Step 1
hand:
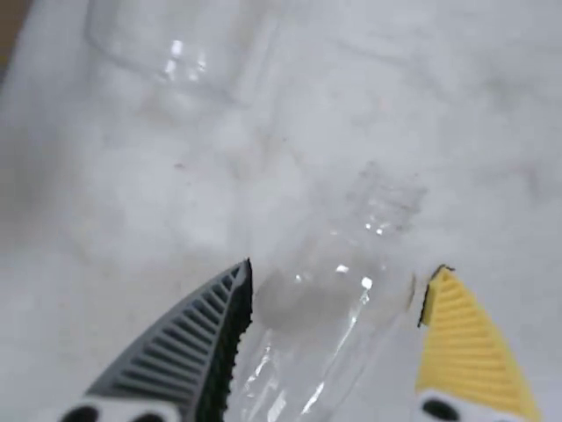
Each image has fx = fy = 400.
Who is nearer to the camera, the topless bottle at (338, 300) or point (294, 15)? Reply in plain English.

From the camera's viewpoint, the closer of the topless bottle at (338, 300) and point (294, 15) is point (294, 15).

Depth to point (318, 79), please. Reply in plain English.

Point (318, 79) is at a depth of 122 millimetres.

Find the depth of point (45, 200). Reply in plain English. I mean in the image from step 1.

Measured from the camera, point (45, 200) is 144 millimetres away.

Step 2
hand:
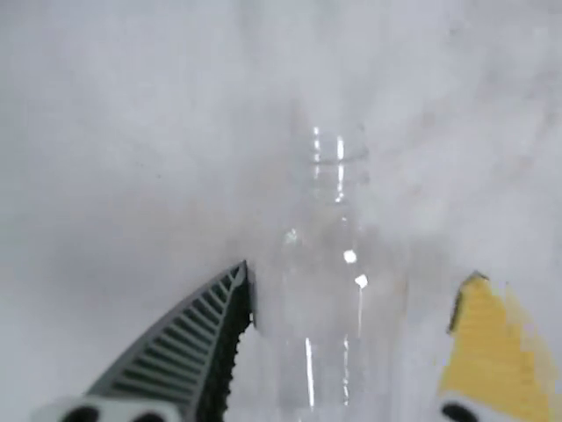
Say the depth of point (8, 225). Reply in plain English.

Relative to the camera, point (8, 225) sits at a depth of 129 millimetres.

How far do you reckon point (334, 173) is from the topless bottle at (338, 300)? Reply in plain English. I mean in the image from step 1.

The actual distance between point (334, 173) and the topless bottle at (338, 300) is close to 49 millimetres.

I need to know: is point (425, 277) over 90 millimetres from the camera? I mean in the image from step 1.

yes

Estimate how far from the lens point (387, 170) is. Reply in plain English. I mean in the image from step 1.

Point (387, 170) appears at a camera distance of 130 millimetres.

